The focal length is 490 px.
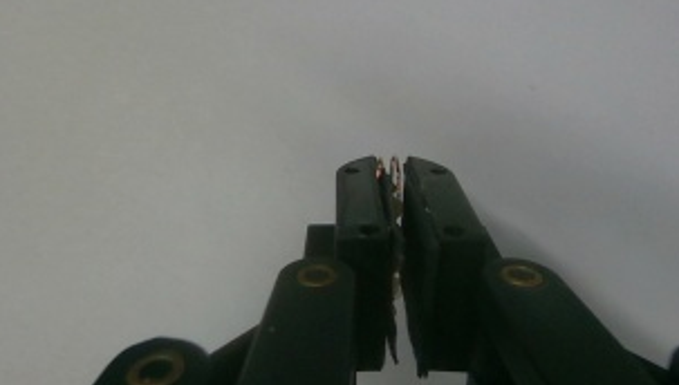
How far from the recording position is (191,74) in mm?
173

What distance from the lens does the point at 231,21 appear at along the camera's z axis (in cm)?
18.0

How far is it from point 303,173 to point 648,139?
0.10 m

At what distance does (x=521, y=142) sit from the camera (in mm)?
146

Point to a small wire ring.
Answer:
(395,177)

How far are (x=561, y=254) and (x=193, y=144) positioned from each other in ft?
0.38

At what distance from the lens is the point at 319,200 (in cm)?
14.7

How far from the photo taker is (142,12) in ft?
0.62

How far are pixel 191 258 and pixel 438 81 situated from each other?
3.77 inches

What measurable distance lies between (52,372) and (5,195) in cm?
6.4

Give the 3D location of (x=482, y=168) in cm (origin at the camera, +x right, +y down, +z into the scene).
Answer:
(4.3, -0.7, 14.5)

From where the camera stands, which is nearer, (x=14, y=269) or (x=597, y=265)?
(x=597, y=265)

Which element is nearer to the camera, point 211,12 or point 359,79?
point 359,79

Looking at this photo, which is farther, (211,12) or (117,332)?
(211,12)

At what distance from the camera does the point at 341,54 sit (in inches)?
6.60

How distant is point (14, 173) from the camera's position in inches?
6.51

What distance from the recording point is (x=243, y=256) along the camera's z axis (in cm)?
14.3

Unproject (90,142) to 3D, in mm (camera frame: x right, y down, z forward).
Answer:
(-86, -17, 166)
